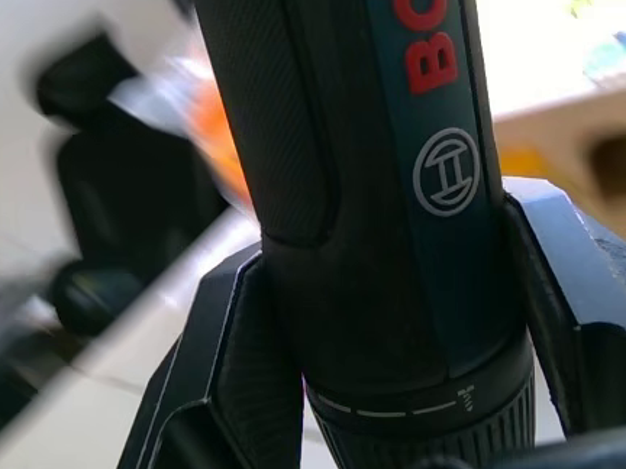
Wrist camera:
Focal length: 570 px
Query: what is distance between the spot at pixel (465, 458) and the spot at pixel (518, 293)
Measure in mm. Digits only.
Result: 26
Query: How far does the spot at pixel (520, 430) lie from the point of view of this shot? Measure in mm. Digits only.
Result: 88
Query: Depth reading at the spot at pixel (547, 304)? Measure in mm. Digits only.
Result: 63
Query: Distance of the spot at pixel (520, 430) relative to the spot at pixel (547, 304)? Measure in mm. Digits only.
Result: 34
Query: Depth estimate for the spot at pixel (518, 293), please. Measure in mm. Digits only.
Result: 77
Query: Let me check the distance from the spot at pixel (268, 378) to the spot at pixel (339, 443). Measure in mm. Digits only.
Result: 21
